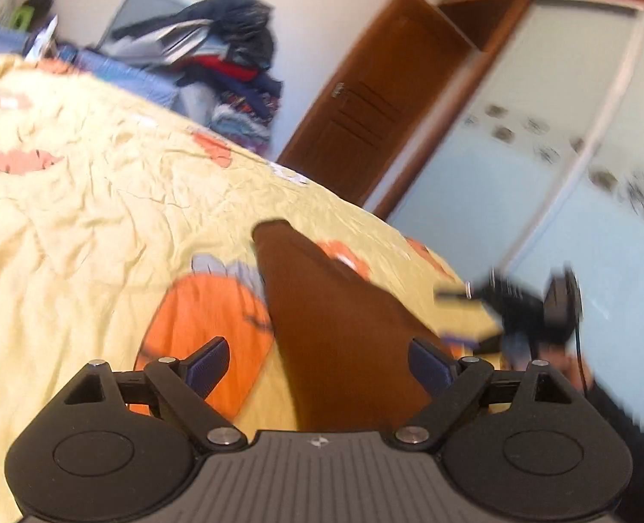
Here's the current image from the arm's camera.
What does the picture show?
A gripper is held over a bed with a patterned yellow cover and a brown item on it, while a hand holds a dark device nearby and clothes, a door and pale sliding panels are in the background.
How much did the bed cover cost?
Can't tell from the photo.
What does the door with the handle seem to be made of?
It seems to be made of wood.
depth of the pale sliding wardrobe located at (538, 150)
3.2 ft
